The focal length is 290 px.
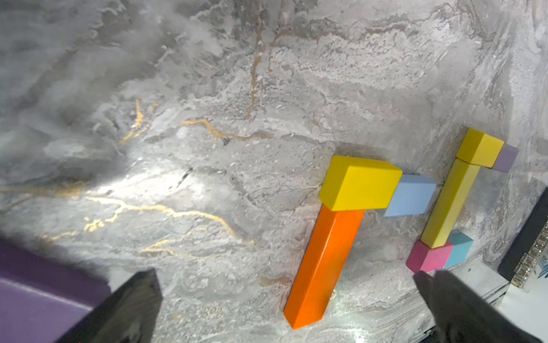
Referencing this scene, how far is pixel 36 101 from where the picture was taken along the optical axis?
0.098m

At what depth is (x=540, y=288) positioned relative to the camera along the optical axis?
2.130 ft

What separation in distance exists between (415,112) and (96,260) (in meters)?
0.211

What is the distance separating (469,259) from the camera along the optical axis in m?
0.435

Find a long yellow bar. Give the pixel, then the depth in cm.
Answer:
(451, 203), 28.1 cm

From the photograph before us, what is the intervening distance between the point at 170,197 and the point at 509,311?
0.878 meters

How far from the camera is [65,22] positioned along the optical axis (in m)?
0.091

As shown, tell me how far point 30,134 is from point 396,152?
209mm

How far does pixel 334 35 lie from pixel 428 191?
160 millimetres

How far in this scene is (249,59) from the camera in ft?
0.412

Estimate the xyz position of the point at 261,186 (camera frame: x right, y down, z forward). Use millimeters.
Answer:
(-6, 7, 162)

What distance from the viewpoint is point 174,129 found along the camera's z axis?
0.408ft

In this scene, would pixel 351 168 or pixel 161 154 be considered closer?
pixel 161 154

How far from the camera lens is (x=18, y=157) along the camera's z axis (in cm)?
10.4

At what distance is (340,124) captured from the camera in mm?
173

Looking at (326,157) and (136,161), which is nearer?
(136,161)

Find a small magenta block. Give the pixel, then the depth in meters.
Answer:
(426, 257), 0.298 meters

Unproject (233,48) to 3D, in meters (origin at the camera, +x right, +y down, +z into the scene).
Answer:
(-0.017, -0.050, 0.120)

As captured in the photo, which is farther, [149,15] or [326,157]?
[326,157]
